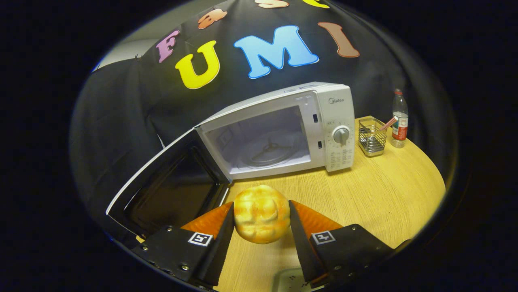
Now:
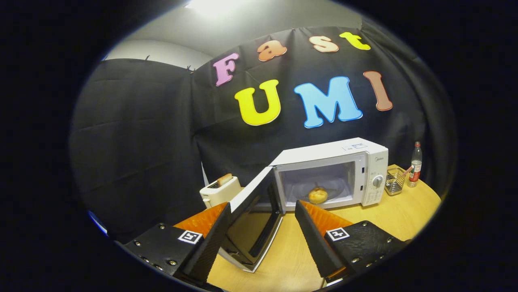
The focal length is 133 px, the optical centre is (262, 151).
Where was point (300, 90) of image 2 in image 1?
[241, 43]
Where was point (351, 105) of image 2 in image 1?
[303, 50]
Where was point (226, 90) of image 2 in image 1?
[168, 63]
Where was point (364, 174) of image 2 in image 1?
[319, 125]
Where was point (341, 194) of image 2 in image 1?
[296, 153]
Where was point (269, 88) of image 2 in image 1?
[206, 49]
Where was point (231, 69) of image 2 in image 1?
[172, 44]
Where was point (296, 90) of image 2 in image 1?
[236, 44]
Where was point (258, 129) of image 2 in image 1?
[203, 93]
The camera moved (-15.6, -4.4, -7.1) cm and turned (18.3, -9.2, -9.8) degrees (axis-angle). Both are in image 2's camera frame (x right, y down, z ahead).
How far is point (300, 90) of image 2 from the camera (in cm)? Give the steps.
Match in image 1: (241, 43)
Lens distortion: too large to triangulate
Depth by eye ≈ 68.2 cm
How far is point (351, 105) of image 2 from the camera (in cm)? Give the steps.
Match in image 1: (303, 50)
Lens distortion: too large to triangulate
Depth by eye ≈ 58.0 cm
